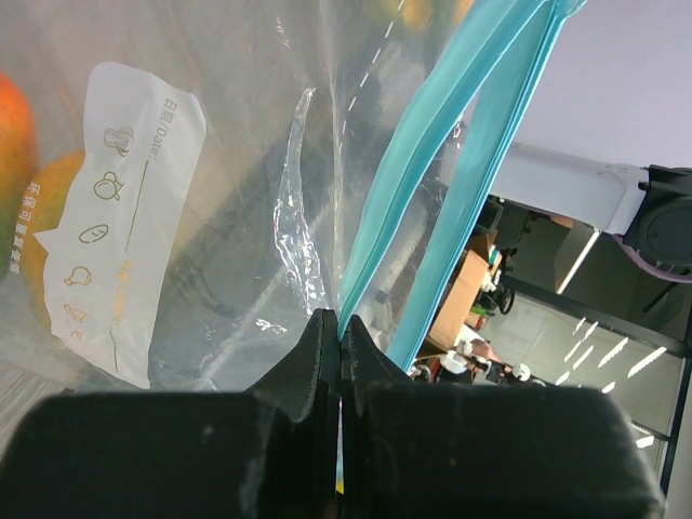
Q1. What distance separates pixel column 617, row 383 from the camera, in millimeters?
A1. approximately 3442 mm

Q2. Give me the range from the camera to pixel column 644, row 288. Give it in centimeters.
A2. approximately 344.4 cm

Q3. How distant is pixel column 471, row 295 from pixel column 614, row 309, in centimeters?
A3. approximately 287.1 cm

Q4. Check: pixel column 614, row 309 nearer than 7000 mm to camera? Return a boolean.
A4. true

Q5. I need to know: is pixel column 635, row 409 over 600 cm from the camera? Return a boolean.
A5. false

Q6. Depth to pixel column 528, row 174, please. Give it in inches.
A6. approximately 17.1 in

